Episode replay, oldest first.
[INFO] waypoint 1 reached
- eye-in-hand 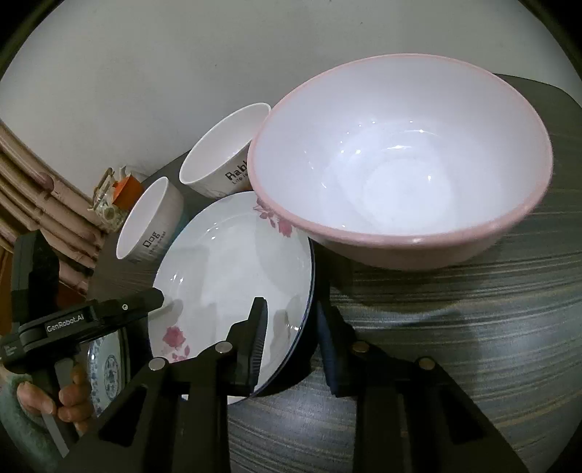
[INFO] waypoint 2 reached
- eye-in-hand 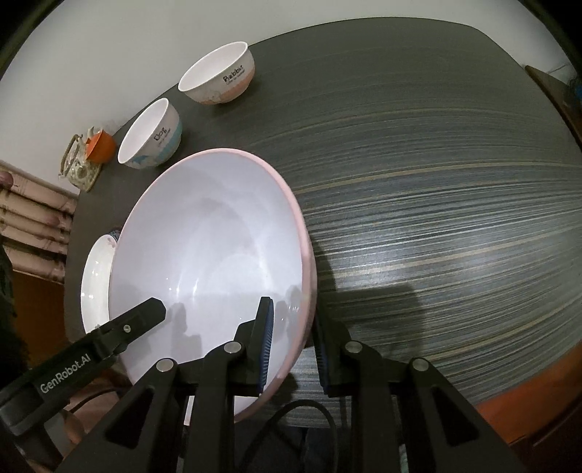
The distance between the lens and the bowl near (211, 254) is 15.5 cm.
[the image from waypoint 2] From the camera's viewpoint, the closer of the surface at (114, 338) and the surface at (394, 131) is the surface at (114, 338).
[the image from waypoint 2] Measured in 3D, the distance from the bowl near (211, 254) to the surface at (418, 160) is 19.0 cm.
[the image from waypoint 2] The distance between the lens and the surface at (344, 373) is 6.3 cm.
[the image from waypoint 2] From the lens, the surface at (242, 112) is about 24.6 cm away.
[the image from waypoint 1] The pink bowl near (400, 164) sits 14.1 cm from the camera.
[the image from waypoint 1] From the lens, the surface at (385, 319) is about 11.6 cm away.
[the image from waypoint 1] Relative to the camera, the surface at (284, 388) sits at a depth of 12.2 cm.
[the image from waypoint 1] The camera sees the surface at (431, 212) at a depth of 12.1 cm.
